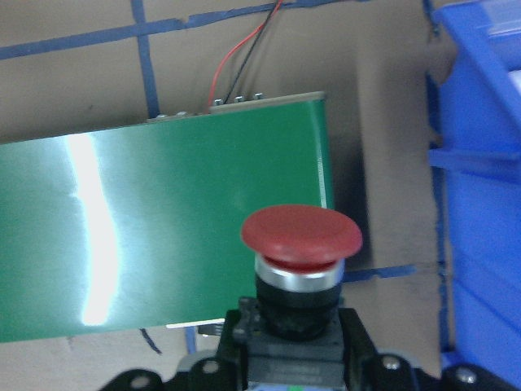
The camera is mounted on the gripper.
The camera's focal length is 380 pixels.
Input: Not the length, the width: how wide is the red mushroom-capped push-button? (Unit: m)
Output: 0.042
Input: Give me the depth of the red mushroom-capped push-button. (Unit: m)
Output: 0.124
